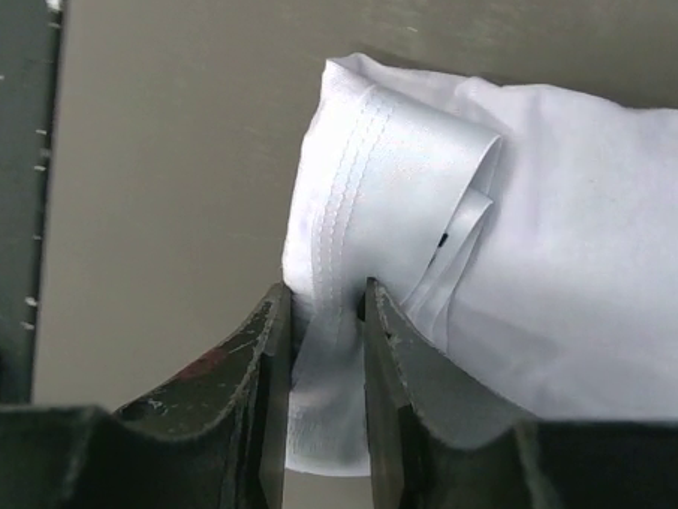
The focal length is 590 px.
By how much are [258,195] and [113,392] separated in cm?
9.7

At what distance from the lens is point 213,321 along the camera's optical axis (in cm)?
18.5

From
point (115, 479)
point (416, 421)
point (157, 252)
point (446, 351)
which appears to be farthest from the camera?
point (157, 252)

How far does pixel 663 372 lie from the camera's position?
0.437 feet

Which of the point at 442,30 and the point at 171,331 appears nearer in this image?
the point at 442,30

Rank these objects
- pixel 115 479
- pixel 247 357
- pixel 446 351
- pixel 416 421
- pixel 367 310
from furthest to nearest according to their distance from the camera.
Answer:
pixel 446 351, pixel 367 310, pixel 247 357, pixel 416 421, pixel 115 479

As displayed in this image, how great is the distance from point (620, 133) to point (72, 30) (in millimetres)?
153

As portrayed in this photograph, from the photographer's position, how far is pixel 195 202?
174 mm

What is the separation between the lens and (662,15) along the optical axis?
4.75 inches

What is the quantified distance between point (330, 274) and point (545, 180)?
0.179 ft

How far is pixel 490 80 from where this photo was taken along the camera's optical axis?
5.36 inches

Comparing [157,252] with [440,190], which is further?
[157,252]

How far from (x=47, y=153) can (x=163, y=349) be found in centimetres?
7.4

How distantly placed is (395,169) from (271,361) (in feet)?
0.189

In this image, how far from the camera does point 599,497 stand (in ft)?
0.104

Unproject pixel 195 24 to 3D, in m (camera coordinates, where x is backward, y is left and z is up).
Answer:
(-0.157, 0.039, 0.063)

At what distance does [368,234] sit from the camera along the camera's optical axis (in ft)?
0.455

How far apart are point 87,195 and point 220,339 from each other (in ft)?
0.206

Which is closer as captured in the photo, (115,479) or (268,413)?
(115,479)

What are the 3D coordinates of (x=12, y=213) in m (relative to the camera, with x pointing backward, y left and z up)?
(-0.198, 0.110, 0.014)

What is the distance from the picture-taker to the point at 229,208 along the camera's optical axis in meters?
0.171

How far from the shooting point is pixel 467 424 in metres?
0.069

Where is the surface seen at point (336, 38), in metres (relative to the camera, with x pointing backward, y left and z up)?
(-0.145, 0.001, 0.055)
